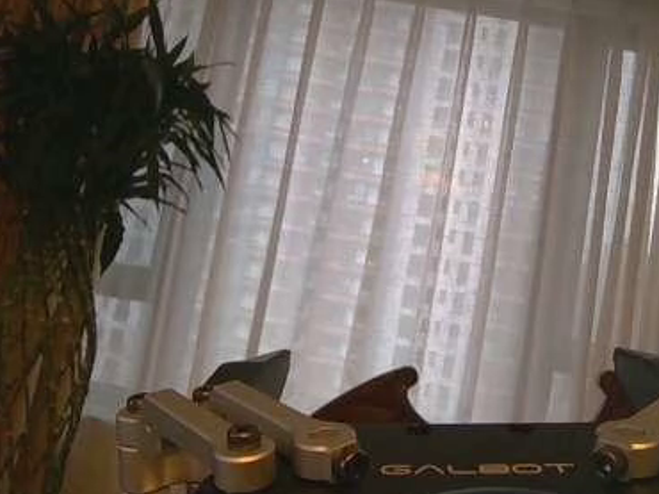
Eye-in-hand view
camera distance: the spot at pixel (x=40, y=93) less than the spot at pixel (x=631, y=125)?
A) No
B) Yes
B
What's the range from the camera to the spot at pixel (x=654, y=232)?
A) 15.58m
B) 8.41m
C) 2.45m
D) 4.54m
C
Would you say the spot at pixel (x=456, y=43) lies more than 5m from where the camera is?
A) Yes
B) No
B
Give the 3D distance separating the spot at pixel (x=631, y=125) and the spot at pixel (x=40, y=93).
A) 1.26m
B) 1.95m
B
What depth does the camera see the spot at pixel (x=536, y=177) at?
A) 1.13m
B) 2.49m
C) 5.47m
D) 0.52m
B
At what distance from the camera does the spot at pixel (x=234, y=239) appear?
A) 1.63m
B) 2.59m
B
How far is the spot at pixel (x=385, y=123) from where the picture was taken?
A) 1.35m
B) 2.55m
B
